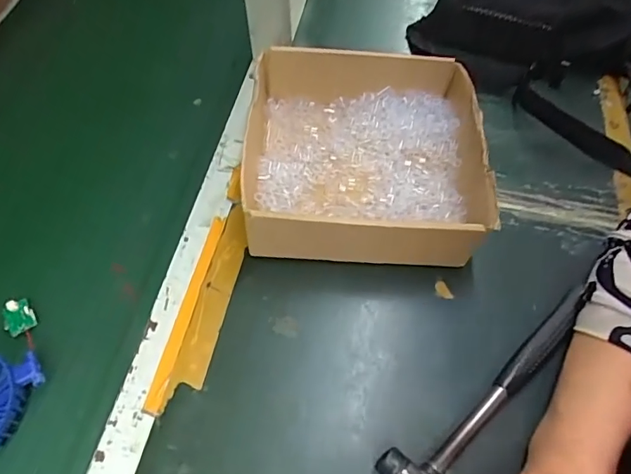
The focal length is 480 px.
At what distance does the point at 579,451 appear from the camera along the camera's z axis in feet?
1.069

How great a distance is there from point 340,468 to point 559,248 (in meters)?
0.279

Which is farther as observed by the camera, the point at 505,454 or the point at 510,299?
the point at 510,299

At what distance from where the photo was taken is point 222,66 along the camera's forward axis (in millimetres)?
564

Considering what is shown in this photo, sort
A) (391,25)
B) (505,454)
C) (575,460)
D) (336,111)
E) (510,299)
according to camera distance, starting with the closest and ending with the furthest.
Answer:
(575,460)
(505,454)
(510,299)
(336,111)
(391,25)

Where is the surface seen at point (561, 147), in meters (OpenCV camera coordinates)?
(0.266, -0.097, 0.520)

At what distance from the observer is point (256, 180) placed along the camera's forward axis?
450mm

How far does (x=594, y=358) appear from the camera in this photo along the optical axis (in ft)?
1.155

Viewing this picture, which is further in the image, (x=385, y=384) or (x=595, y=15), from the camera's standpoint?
(x=595, y=15)

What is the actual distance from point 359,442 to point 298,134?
299 mm

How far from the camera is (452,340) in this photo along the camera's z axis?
406mm

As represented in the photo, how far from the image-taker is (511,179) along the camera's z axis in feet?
1.690

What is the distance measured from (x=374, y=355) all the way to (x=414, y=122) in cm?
23.9

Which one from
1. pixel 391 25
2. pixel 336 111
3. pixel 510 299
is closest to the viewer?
pixel 510 299

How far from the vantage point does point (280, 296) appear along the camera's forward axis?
42.1 centimetres

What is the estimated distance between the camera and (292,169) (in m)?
0.466

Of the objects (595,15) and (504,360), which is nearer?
(504,360)

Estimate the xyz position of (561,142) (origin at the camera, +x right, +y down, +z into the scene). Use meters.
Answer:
(0.265, -0.102, 0.518)

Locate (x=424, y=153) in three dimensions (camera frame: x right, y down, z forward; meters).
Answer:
(0.109, -0.084, 0.485)

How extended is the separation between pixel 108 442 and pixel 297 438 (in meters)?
0.140

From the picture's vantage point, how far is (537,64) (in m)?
0.536

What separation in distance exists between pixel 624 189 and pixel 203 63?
0.490m

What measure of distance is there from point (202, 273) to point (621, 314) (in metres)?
0.333
